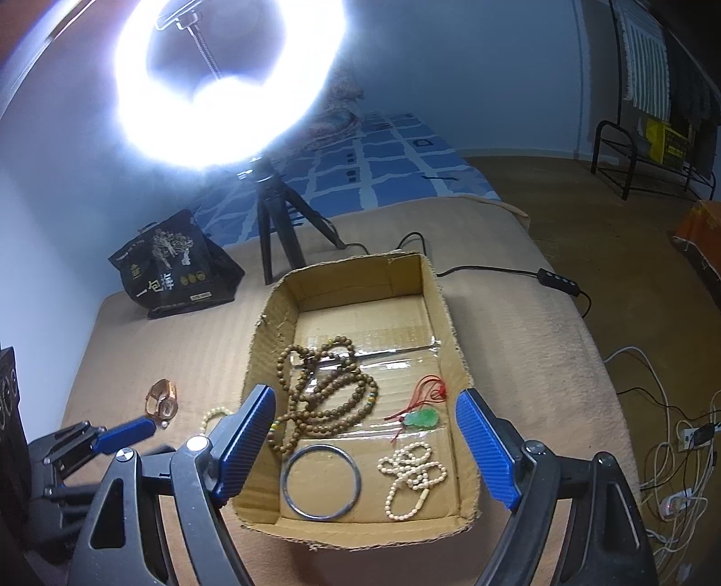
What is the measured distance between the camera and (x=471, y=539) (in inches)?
6.07

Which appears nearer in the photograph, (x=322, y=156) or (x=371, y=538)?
(x=371, y=538)

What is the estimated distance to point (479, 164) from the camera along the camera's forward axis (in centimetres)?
131.2

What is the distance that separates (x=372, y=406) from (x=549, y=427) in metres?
0.172

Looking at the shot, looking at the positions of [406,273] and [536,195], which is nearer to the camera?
[406,273]

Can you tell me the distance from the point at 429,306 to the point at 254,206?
22.94 inches

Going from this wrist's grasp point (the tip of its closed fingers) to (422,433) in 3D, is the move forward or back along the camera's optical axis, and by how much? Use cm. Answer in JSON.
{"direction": "forward", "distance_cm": 9.1}

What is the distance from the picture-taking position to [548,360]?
0.238 metres

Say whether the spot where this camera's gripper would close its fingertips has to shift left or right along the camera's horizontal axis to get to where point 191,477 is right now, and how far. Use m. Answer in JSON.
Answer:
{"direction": "left", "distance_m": 0.051}

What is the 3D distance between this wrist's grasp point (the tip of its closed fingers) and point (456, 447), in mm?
126

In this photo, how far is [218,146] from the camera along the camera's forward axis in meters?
0.221

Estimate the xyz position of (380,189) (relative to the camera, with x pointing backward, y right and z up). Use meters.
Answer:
(-0.558, 0.038, 0.268)

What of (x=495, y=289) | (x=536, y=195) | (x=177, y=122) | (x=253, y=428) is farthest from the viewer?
(x=536, y=195)

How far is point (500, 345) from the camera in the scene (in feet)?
0.862

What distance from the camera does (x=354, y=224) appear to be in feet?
1.511

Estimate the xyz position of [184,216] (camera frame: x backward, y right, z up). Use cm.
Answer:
(-31.2, -25.0, 13.6)

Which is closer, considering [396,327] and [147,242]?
[396,327]

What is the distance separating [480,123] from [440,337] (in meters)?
1.608

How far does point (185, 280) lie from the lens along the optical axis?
37.9cm

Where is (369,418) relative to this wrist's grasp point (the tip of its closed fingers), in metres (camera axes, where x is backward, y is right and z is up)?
(-0.112, 0.005, -0.060)

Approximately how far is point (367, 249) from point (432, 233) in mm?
103

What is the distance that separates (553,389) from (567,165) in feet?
5.840

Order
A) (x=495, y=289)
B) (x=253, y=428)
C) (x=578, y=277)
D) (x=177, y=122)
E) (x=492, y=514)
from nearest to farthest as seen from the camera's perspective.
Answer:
(x=253, y=428) → (x=492, y=514) → (x=177, y=122) → (x=495, y=289) → (x=578, y=277)

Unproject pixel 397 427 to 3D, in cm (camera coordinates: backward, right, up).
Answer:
(-22.9, 3.1, -10.1)

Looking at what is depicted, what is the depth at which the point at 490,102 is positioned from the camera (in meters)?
1.114

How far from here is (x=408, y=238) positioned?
40.3 centimetres

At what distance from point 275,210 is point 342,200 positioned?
0.302 m
